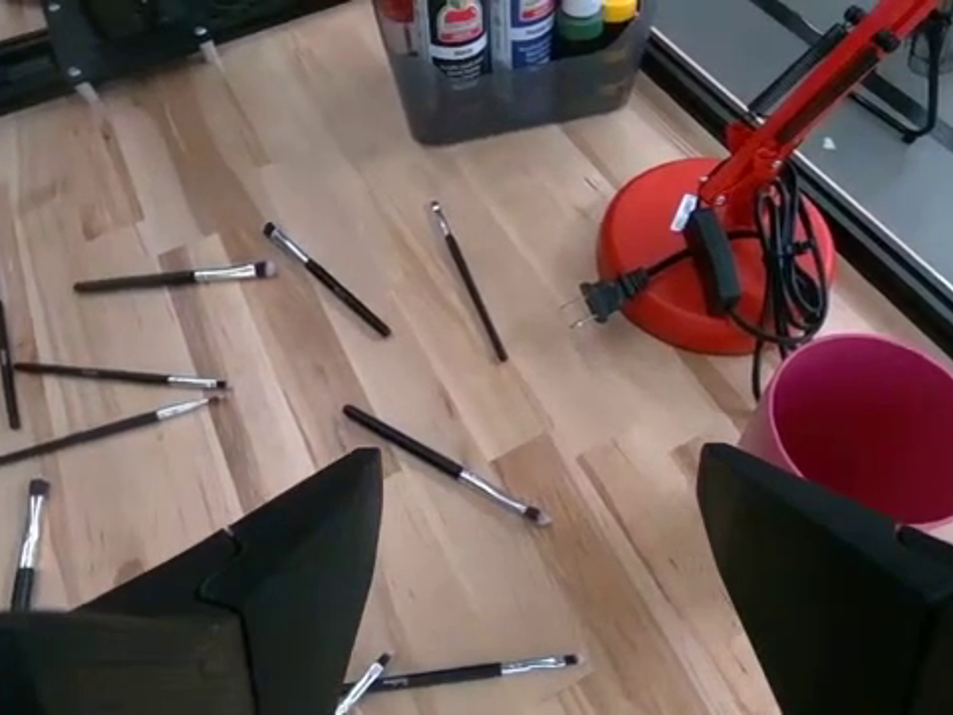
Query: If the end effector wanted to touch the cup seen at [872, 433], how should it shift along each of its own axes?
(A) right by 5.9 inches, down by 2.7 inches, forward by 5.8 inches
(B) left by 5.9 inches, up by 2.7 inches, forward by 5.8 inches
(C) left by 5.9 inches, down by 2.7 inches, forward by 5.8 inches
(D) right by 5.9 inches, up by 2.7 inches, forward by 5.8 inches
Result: A
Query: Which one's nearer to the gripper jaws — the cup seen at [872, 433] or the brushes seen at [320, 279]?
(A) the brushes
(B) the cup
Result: B
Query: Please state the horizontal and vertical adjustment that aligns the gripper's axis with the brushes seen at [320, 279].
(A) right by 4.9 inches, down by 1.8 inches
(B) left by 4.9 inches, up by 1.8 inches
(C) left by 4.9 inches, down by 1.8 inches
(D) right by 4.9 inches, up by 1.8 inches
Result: C
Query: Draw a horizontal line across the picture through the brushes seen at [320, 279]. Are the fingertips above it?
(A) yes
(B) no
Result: B
